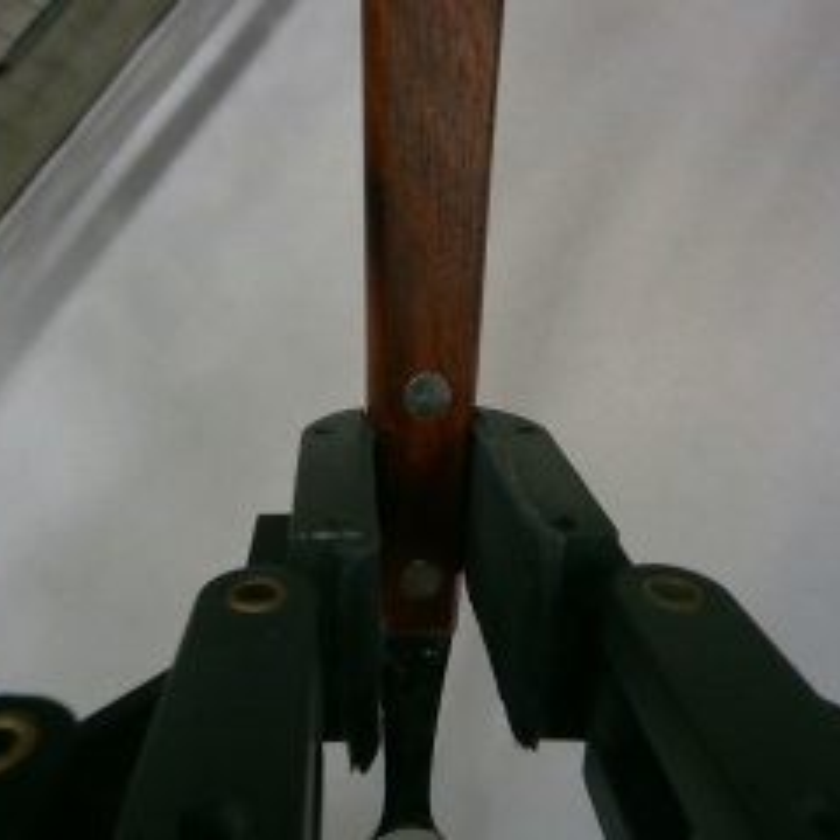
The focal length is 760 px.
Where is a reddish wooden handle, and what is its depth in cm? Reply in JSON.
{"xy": [432, 40], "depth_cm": 7.6}
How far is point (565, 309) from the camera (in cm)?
17.2
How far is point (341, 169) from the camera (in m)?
0.180
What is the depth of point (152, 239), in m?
0.176
